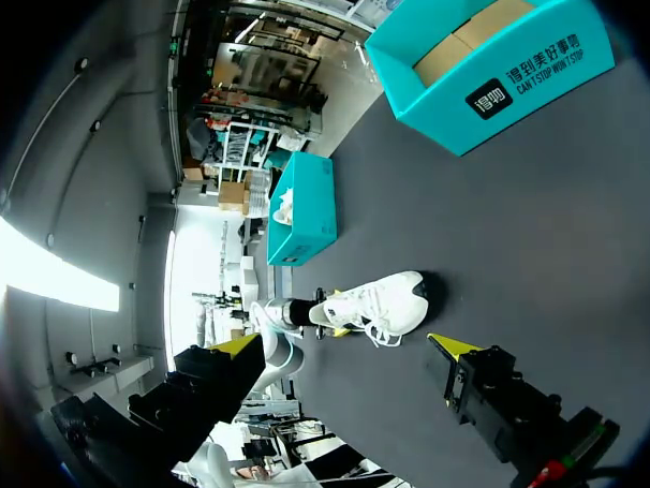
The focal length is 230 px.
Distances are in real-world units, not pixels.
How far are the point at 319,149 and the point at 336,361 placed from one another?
10.063ft

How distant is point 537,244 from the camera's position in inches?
7.13

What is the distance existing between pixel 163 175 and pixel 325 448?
18.723ft

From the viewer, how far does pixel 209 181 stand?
480.5 cm

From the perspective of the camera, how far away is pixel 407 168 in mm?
416

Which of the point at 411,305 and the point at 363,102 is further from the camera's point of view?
the point at 363,102

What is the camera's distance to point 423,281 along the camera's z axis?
0.311 metres

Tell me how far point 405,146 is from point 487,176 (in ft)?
0.684

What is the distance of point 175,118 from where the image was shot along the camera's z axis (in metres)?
2.970

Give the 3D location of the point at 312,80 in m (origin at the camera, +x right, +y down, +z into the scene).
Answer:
(-0.357, -3.577, 4.004)

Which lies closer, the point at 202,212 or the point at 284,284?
the point at 284,284

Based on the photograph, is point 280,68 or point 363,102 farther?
point 280,68

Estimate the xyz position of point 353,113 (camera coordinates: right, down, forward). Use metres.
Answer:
(0.298, -1.531, 2.300)

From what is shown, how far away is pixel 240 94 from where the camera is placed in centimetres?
275.7

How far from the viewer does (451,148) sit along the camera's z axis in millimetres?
284

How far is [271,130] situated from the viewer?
3.143m

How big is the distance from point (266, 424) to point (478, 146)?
294.4 cm
